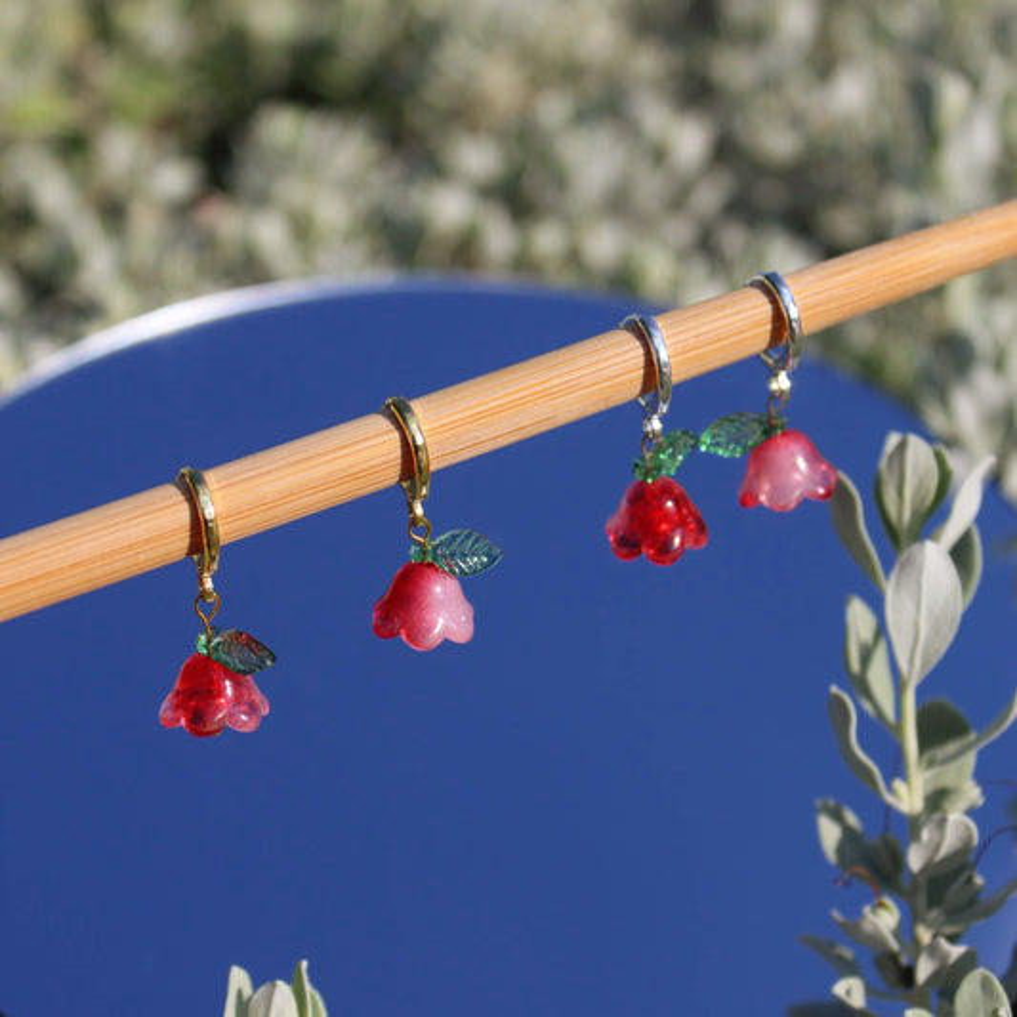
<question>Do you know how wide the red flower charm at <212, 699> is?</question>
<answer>About 12 mm.</answer>
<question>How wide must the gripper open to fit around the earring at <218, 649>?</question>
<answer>About 11 mm.</answer>
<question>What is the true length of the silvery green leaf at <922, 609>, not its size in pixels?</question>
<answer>About 17 mm.</answer>
